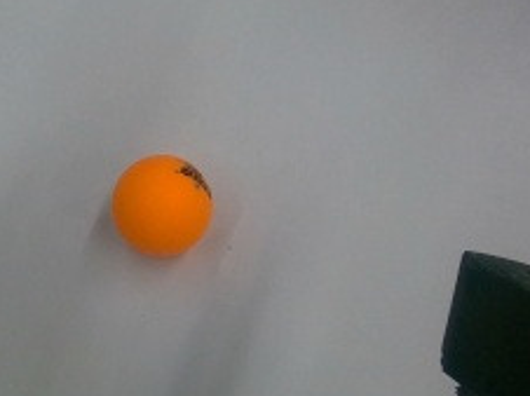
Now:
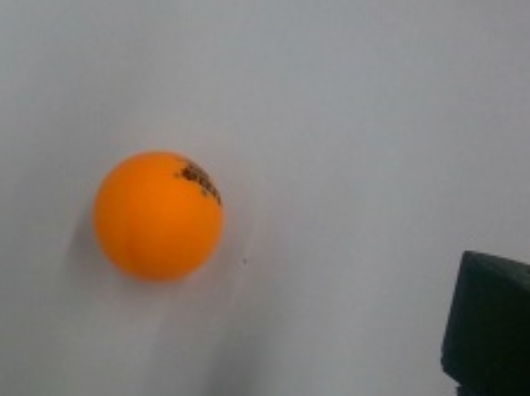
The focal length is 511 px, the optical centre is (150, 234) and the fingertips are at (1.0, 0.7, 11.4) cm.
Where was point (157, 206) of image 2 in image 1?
[159, 199]
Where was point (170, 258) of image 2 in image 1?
[165, 243]
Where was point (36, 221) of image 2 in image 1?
[63, 213]
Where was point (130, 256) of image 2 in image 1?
[136, 235]
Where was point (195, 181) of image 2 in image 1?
[191, 177]
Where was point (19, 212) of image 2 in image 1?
[50, 206]
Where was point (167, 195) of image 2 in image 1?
[167, 190]
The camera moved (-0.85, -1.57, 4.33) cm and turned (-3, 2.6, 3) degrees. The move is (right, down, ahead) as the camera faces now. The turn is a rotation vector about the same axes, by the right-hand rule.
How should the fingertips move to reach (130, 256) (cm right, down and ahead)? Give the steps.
In image 1: (136, 235)
Lens distortion: small
Without the rotation = (136, 235) rotated by (3, -2.6, -3) degrees = (112, 210)
Parallax in y = 210 - 256 = -46 px
Pixels from centre = 210 - 234 = -24 px
Depth = (focal length × move down - pixels from centre × move ahead) / parallax = (511 × (-1.57) - (-24) × 4.33) / (-46) = (-802.27 - (-103.92)) / (-46) = -698.35 / (-46) = 15.2 cm
Right of the camera = (x - centre x) × depth / focal length = (130 - 150) × 15.2 / 511 = -0.6 cm
Down from the camera = (y - centre y) × depth / focal length = (256 - 234) × 15.2 / 511 = 0.7 cm
From the fingertips = (right, down, depth) - fingertips = (-0.6, 0.7, 15.2) - (1.0, 0.7, 11.4) = (-1.6, 0.0, 3.8) cm
Is that point where the fingertips would close? no
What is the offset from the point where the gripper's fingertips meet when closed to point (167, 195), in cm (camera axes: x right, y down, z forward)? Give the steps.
In image 1: (167, 190)
Lens distortion: small
Without the rotation = (167, 190) rotated by (3, -2.6, -3) degrees = (141, 163)
Parallax in y = 163 - 195 = -32 px
Pixels from centre = 163 - 234 = -71 px
Depth = (focal length × move down - pixels from centre × move ahead) / parallax = (511 × (-1.57) - (-71) × 4.33) / (-32) = (-802.27 - (-307.43)) / (-32) = -494.84 / (-32) = 15.5 cm
Right of the camera = (x - centre x) × depth / focal length = (167 - 150) × 15.5 / 511 = 0.5 cm
Down from the camera = (y - centre y) × depth / focal length = (195 - 234) × 15.5 / 511 = -1.2 cm
From the fingertips = (right, down, depth) - fingertips = (0.5, -1.2, 15.5) - (1.0, 0.7, 11.4) = (-0.5, -1.9, 4.1) cm
Is that point where the fingertips would close? no
